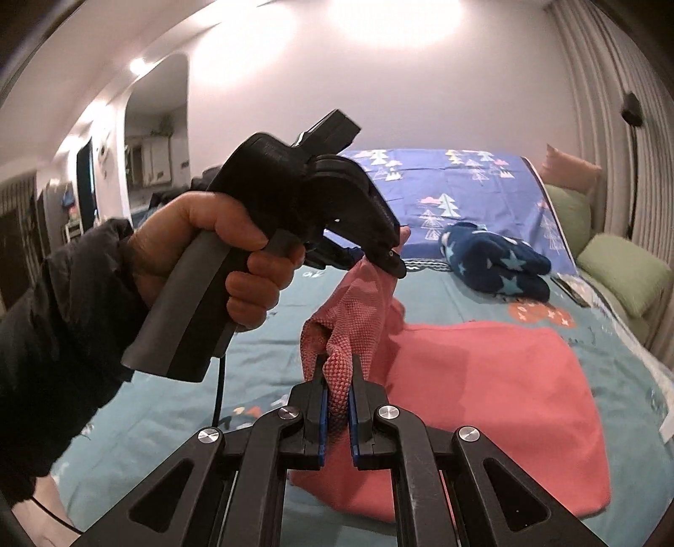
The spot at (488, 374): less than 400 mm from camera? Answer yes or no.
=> yes
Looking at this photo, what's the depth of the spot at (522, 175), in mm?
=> It's roughly 923 mm from the lens.
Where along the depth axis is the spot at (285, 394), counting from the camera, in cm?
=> Around 21.2 cm.
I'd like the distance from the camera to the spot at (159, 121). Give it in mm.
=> Approximately 2283 mm.
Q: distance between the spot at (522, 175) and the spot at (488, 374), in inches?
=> It comes to 48.5 in.
